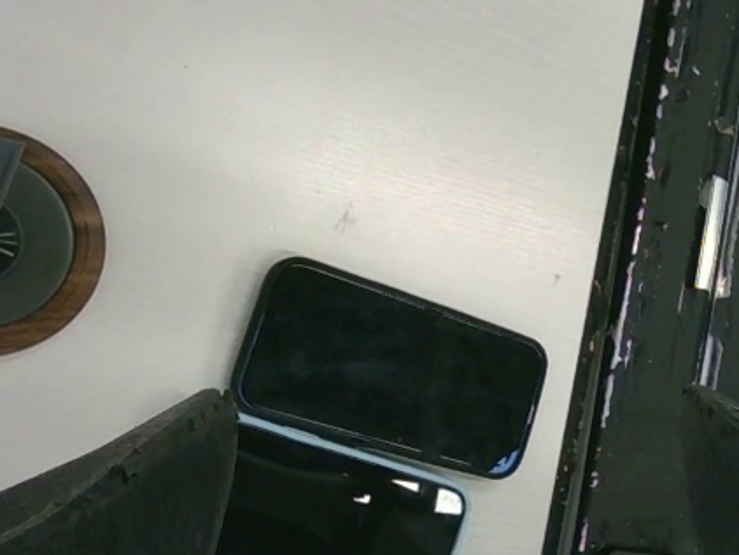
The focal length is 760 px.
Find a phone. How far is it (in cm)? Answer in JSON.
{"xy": [372, 368], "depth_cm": 36.0}
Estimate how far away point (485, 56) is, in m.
0.397
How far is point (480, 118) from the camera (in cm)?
39.5
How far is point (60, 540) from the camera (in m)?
0.083
